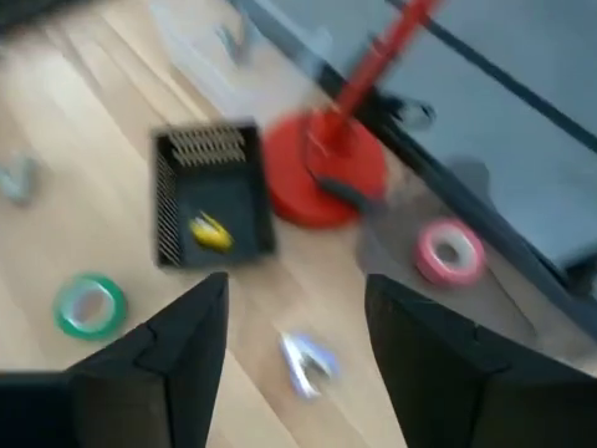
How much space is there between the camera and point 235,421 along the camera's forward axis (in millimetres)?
358

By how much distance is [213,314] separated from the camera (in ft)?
0.271

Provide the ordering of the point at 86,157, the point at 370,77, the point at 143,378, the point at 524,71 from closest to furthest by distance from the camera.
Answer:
the point at 143,378, the point at 370,77, the point at 86,157, the point at 524,71

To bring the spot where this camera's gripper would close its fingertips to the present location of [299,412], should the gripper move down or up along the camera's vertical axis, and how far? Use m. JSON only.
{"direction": "down", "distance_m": 0.153}

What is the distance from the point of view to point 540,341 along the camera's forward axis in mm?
410

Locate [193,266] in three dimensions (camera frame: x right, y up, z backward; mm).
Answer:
(-100, -41, -376)

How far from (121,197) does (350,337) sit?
28.9cm

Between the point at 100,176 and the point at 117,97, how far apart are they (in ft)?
0.383

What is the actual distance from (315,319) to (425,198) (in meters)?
0.187

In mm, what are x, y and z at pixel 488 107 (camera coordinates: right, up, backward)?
(694, 428, -1543)

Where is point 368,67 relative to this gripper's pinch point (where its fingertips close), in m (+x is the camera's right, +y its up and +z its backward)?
(0.060, 0.155, -0.249)

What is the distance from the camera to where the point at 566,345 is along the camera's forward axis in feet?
1.258

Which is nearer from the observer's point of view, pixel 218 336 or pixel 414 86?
pixel 218 336

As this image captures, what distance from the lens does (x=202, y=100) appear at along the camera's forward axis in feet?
1.663

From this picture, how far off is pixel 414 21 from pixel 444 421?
0.339m

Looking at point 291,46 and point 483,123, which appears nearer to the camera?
point 291,46

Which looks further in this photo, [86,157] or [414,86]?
[414,86]

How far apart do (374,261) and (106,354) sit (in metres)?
0.389

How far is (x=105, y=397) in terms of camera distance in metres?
0.039

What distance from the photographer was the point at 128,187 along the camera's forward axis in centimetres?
44.5

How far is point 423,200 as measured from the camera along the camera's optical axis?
466 millimetres

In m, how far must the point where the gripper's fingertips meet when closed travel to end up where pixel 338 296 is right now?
0.315

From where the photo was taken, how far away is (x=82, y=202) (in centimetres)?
43.1

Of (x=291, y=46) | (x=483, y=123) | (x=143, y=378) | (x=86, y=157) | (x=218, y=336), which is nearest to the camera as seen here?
(x=143, y=378)

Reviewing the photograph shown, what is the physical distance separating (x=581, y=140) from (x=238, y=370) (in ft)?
5.567

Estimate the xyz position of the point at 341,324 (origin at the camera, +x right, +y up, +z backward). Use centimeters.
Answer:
(4.1, -9.9, -40.5)

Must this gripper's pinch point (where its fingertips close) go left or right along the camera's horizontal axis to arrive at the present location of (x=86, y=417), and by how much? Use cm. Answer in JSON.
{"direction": "left", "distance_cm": 2.0}
